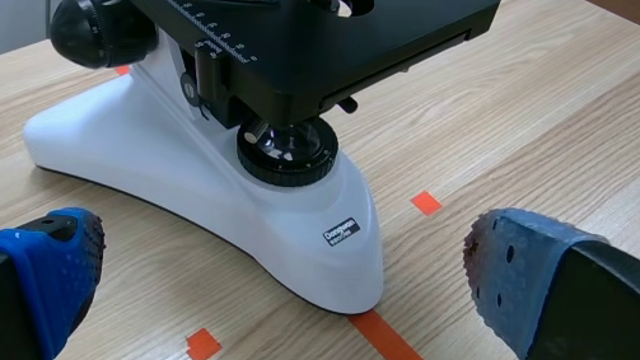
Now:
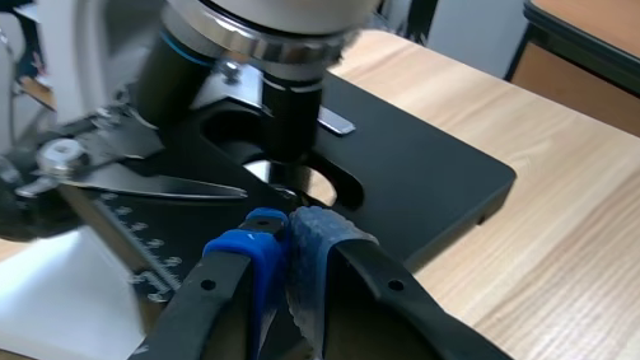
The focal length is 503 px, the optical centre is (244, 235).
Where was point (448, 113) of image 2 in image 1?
hidden
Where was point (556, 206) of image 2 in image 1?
[565, 92]
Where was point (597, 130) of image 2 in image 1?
[621, 26]
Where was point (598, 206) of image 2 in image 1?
[605, 94]
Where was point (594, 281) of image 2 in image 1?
[587, 155]
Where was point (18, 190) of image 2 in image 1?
[93, 15]
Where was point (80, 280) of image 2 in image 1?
[135, 112]
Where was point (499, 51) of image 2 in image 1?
out of view
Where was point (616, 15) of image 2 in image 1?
out of view
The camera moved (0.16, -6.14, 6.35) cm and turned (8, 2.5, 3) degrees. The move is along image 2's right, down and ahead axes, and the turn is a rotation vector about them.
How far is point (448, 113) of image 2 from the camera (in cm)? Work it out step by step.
In image 1: hidden, so can't triangulate
Depth ≈ 57.4 cm
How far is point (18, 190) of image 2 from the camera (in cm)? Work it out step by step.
In image 1: (93, 15)
Lens distortion: small
Corrected for the turn = (93, 15) rotated by (-8, -2.5, -3) degrees = (67, 100)
Parallax in y = 100 - 190 = -90 px
Pixels from centre = 100 - 235 = -135 px
Depth = (focal length × move down - pixels from centre × move ahead) / parallax = (503 × (-6.14) - (-135) × 6.35) / (-90) = (-3088.42 - (-857.25)) / (-90) = -2231.17 / (-90) = 24.8 cm
